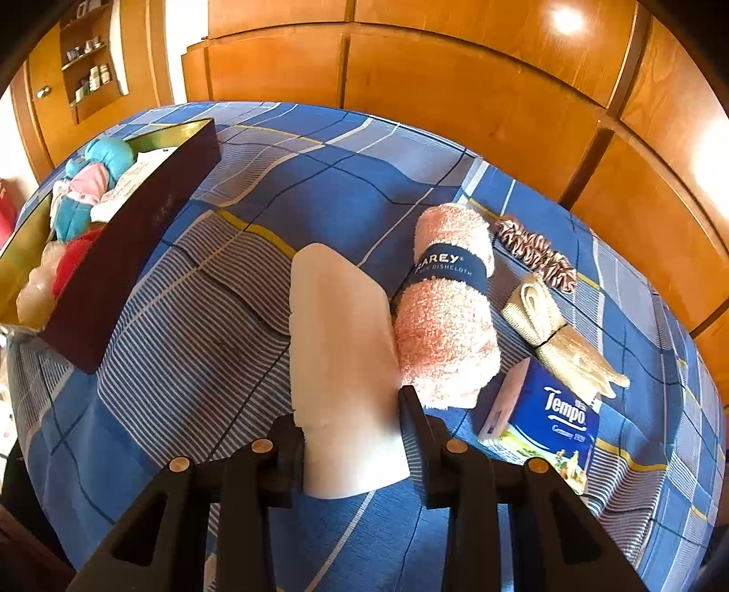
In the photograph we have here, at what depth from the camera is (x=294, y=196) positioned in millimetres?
207

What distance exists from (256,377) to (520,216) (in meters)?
0.273

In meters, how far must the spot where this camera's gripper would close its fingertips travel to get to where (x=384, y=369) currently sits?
0.026

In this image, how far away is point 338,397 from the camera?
9.1 centimetres

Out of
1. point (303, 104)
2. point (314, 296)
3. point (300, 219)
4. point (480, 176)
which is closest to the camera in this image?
point (314, 296)

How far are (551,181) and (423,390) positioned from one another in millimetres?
358

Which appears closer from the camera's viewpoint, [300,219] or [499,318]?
[499,318]

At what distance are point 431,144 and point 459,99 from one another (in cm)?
8.8

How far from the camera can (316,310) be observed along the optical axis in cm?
10.2

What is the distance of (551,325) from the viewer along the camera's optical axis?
14.7cm

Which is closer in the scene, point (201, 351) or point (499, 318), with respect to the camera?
point (201, 351)

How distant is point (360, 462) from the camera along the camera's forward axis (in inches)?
3.39

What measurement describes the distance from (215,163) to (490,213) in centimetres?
28.5

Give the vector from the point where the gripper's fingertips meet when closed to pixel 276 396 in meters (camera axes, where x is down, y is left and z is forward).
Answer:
(0.002, 0.041, 0.001)

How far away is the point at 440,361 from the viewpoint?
0.116 m

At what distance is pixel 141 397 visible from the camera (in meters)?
0.116

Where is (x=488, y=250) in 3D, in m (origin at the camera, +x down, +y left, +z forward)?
(-0.041, -0.079, 0.153)

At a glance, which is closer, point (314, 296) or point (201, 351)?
point (314, 296)

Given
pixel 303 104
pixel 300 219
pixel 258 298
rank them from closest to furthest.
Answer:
1. pixel 258 298
2. pixel 300 219
3. pixel 303 104

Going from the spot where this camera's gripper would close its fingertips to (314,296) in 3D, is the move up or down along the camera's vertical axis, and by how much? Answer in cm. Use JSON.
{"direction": "up", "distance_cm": 4.5}

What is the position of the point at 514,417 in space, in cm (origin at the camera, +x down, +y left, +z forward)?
(4.6, -7.3, 11.0)

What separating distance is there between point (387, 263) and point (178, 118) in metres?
0.561

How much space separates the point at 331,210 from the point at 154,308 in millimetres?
146

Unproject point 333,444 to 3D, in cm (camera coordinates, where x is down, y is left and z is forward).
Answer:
(4.1, 0.8, 8.4)

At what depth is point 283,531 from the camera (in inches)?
3.74

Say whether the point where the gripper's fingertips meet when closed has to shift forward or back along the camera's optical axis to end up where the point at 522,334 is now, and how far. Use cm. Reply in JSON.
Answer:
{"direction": "forward", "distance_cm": 2.5}

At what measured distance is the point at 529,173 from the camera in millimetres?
294
